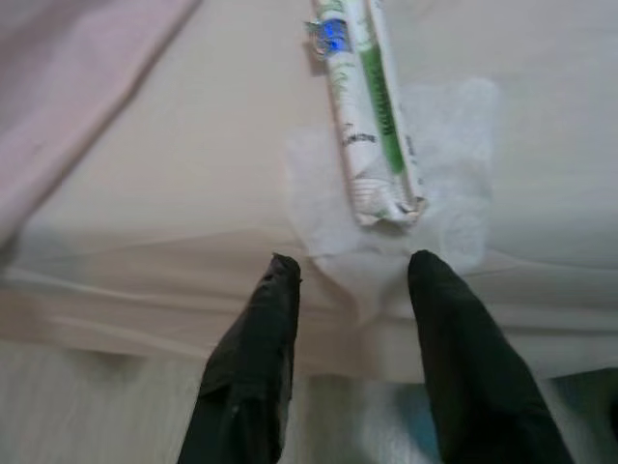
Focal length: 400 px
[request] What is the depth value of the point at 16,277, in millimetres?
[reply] approximately 209 millimeters
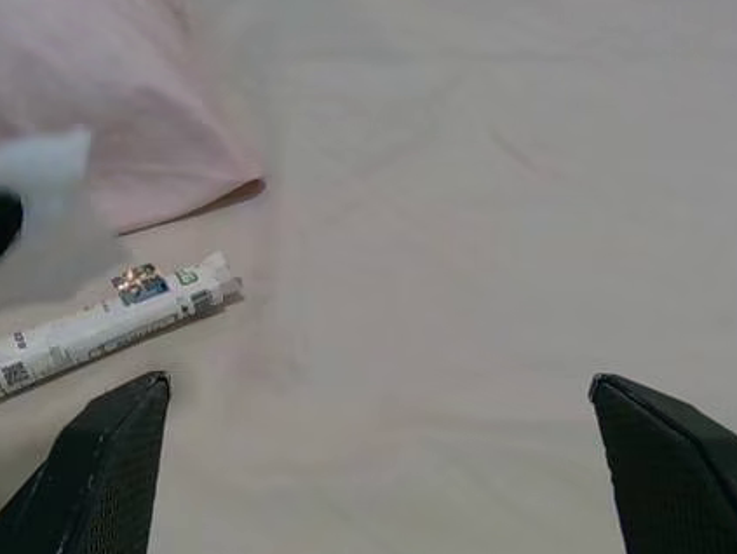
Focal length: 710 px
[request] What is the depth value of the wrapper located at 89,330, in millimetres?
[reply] approximately 333 millimeters
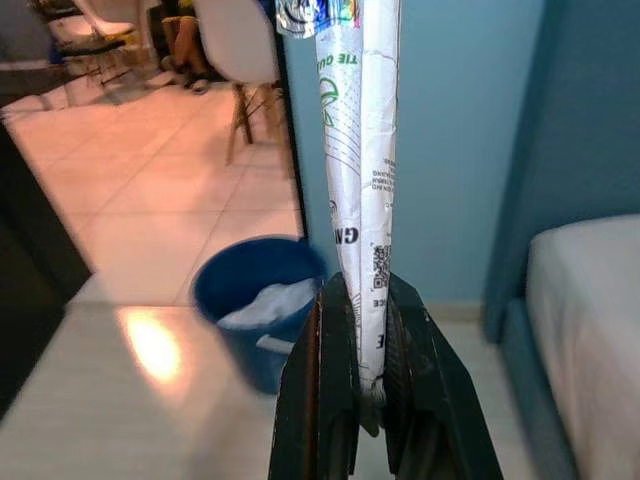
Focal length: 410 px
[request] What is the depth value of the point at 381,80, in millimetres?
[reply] approximately 79 millimeters
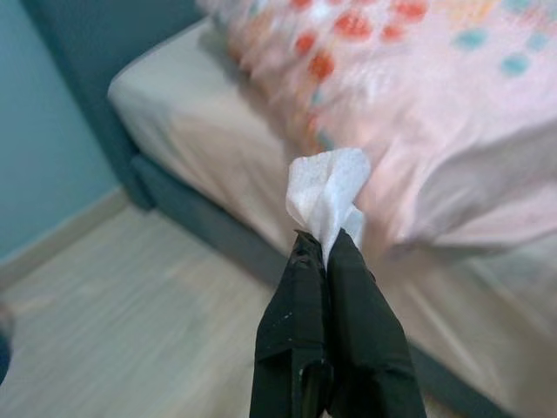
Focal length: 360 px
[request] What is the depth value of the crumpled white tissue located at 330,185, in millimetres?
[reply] approximately 96 millimeters
